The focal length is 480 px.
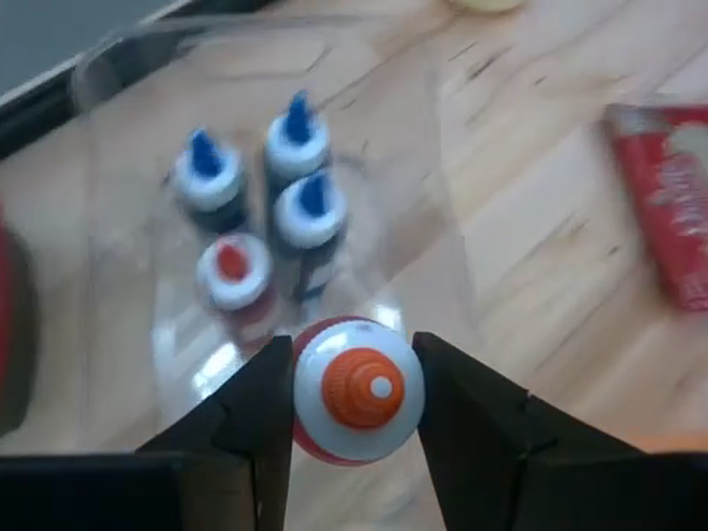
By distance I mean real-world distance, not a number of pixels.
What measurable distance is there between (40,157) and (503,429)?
34.5cm

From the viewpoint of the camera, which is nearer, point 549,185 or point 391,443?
point 391,443

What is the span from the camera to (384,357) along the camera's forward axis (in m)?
0.093

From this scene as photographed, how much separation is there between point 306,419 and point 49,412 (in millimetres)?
238

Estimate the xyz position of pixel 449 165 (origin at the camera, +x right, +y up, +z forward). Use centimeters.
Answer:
(6.6, 7.0, 34.5)

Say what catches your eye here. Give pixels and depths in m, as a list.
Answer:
- orange cap [356,390]: 0.088 m

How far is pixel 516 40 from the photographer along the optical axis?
0.395m

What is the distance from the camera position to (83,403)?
258 mm

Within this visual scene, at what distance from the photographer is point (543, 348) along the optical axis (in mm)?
310

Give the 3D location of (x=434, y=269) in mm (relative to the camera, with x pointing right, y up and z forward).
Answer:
(52, -3, 317)

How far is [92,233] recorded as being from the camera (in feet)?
0.957

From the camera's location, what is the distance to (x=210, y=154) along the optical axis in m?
0.197

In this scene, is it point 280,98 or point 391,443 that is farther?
point 280,98

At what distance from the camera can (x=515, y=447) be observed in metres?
0.062

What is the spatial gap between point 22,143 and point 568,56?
0.413m

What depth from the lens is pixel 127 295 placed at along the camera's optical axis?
282 millimetres

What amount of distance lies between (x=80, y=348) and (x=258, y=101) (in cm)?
20.6

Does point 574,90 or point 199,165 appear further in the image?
point 574,90
